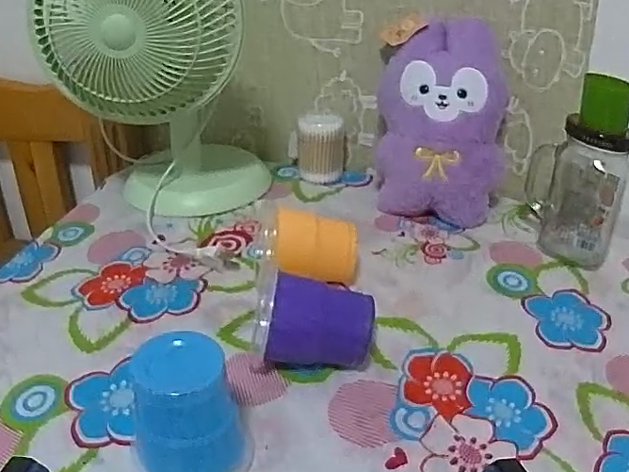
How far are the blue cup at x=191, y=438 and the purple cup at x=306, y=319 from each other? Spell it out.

twelve centimetres

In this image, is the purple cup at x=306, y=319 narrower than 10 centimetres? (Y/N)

Y

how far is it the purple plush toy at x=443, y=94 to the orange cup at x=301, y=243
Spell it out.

twenty-three centimetres

